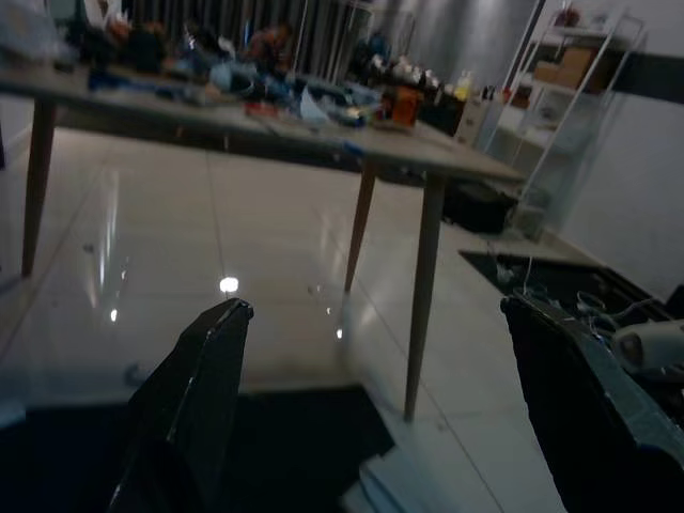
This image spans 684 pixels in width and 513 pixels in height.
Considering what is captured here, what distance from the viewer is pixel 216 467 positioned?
79 mm

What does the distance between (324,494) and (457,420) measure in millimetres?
426

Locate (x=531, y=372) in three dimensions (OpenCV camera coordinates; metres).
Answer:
(0.040, 0.025, 0.093)

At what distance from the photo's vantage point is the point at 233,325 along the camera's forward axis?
97 mm

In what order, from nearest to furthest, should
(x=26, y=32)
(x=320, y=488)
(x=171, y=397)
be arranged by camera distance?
(x=171, y=397) → (x=26, y=32) → (x=320, y=488)

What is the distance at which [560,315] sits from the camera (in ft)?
0.30

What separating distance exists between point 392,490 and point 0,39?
3.292ft

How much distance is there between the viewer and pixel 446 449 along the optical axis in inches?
39.37

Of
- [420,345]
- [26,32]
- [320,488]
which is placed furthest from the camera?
[420,345]

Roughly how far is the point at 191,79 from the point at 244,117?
223mm

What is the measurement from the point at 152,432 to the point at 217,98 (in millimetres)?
787

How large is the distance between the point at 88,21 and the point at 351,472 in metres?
0.99

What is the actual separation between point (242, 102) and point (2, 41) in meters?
0.35

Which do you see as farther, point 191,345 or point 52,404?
point 52,404

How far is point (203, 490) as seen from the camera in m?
0.07

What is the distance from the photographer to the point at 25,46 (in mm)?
640

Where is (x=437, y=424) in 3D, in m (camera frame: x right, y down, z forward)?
(0.225, 0.412, 1.062)

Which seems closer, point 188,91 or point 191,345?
point 191,345

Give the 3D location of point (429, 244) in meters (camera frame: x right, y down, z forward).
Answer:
(0.178, -0.027, 0.929)

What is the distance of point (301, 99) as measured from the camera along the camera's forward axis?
866 millimetres

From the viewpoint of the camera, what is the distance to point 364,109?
36.28 inches

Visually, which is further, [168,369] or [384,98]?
[384,98]

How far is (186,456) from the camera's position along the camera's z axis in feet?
0.22
